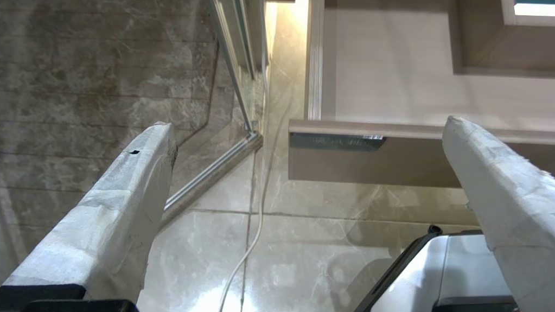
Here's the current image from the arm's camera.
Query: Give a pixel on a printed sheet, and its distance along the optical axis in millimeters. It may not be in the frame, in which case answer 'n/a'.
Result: n/a
Query: depth from camera for the marble floor near (x=301, y=251)
It may not be in the frame, in which case answer 'n/a'.
Result: around 684 millimeters
Query: Tell me the distance between the camera and the point at (x=224, y=267).
Result: around 670 millimeters
